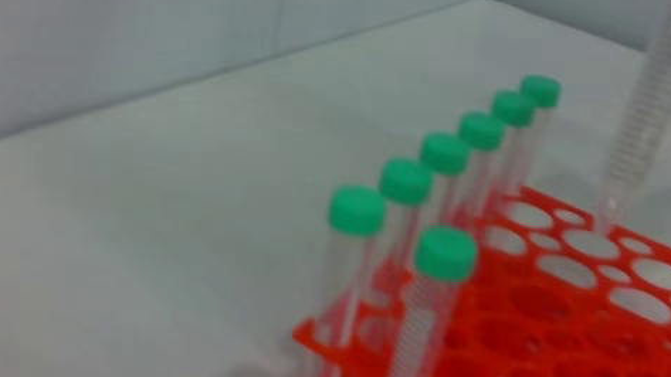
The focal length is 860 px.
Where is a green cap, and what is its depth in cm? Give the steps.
Position in the image: (448, 252)
Opposite edges: (417, 246), (475, 261)
Size in the image = √((475 − 417)² + (261 − 246)²) = 60 px
Actual size ≈ 2.0 cm
Depth = focal length × actual size / size in the image = 860 × 2.0 / 60 = 28.7 cm
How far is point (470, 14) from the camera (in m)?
0.93
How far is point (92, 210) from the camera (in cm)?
49.9
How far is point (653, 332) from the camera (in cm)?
39.1
